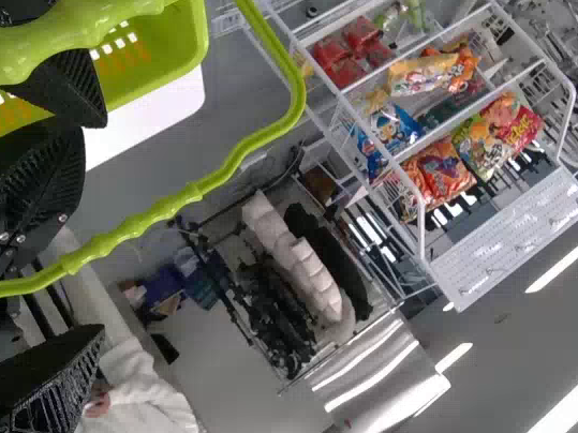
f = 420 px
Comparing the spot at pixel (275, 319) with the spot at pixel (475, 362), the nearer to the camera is the spot at pixel (275, 319).
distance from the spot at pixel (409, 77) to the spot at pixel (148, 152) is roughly 5.0 ft
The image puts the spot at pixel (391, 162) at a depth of 4.2 ft.
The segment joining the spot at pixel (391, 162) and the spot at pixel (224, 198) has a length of 7.7 ft.
